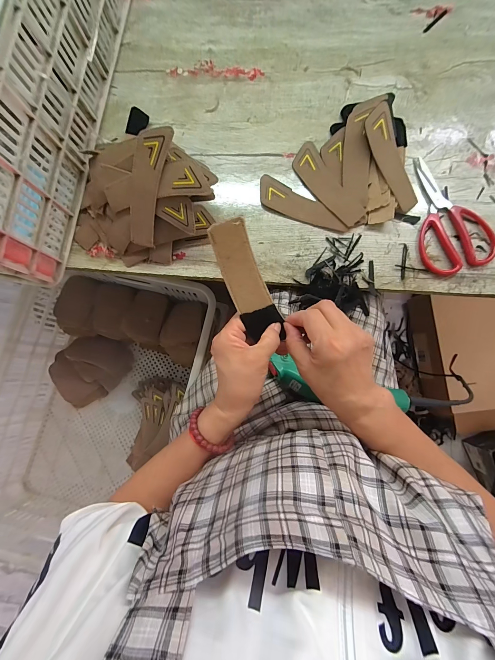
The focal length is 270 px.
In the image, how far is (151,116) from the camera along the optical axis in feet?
1.60

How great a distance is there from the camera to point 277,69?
0.48 metres

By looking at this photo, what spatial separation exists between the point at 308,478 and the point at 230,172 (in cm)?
46.4

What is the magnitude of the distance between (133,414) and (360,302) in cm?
65.3

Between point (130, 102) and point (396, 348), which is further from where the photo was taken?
point (396, 348)

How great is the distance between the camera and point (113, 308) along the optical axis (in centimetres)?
68.9

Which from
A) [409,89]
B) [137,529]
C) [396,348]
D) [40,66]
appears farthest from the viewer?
[396,348]

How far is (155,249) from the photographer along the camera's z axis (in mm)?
434

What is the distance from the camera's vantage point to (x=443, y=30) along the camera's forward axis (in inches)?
18.62

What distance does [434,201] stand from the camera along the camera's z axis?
42.9 centimetres

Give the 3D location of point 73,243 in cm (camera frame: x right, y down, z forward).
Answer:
(-29.0, -14.5, 45.8)

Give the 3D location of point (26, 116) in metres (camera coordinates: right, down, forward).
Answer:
(-0.288, -0.278, 0.359)

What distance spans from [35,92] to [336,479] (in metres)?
0.58

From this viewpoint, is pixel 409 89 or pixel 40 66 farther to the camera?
pixel 409 89

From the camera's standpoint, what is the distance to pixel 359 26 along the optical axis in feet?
1.59

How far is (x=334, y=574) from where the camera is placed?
17.3 cm

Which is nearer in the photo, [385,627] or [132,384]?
[385,627]

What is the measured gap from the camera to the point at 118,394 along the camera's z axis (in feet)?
2.50

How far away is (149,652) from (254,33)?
782mm

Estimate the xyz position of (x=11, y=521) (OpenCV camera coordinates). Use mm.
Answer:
(-539, 437, 628)

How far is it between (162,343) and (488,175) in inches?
27.47

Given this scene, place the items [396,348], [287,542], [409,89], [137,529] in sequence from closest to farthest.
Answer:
[287,542]
[137,529]
[409,89]
[396,348]

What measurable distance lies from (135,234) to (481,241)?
527mm
